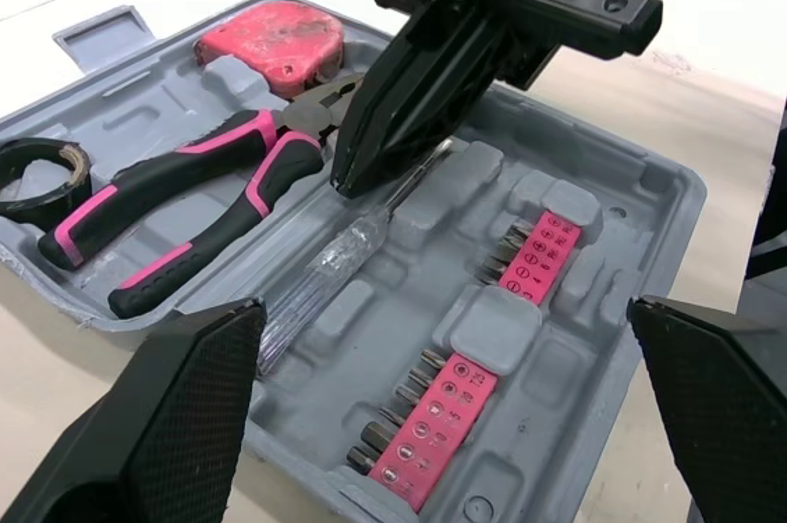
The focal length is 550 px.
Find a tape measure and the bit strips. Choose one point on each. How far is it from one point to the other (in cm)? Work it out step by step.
Tape measure: pixel (270, 46), depth ≈ 26.8 cm
Bit strips: pixel (433, 424), depth ≈ 16.0 cm
Difference across the image ≈ 17.2 cm
Depth difference = 26.8 - 16.0 = 10.8 cm
Straight-line distance = √(difference across the image² + depth difference²) = √(17.2² + 10.8²) = 20.3 cm
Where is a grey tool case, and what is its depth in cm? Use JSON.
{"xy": [616, 212], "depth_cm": 22.9}
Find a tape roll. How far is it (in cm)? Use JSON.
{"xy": [49, 152], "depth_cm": 21.6}
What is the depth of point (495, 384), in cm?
17.0
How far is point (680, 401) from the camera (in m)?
0.085
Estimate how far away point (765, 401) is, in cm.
6.5
